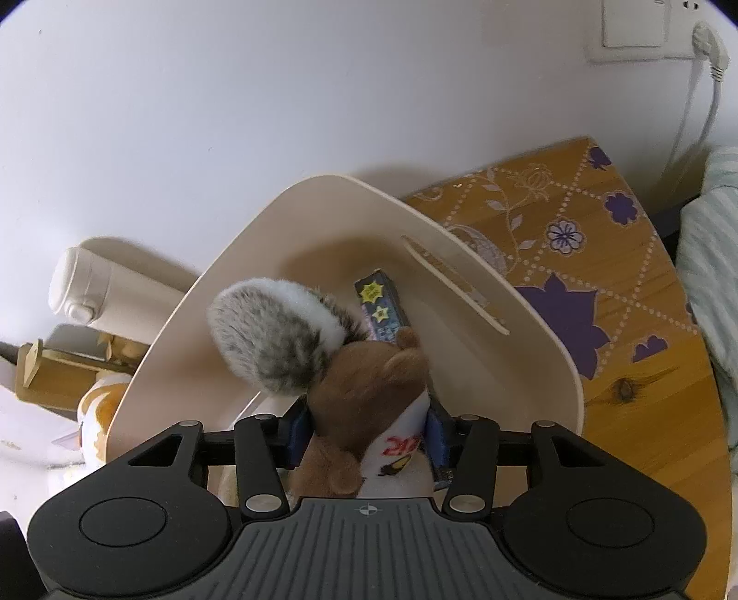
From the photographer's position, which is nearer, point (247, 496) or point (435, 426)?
point (247, 496)

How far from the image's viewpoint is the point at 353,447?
0.099m

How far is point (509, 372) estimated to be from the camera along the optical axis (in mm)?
170

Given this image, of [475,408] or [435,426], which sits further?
[475,408]

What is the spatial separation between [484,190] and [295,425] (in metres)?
0.227

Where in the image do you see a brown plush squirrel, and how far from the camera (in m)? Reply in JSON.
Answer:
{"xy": [369, 378], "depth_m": 0.098}

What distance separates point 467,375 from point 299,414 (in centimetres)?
12.7

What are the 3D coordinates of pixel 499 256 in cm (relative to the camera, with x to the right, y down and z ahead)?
(10.0, -4.1, 19.9)

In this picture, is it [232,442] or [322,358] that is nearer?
[232,442]

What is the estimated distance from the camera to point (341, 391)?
100 mm

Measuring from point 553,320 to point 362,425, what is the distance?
159mm

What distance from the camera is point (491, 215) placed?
0.209 m

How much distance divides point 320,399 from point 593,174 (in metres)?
0.285

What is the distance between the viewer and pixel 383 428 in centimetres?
10.0

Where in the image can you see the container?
[322, 180]

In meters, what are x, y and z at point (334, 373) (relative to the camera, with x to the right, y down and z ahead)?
(-0.013, 0.024, 0.104)

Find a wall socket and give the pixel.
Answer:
[636,27]

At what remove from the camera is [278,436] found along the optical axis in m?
0.086

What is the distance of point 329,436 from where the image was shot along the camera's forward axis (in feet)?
0.333

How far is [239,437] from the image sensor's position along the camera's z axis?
0.076 meters

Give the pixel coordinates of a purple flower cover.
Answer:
(567, 314)
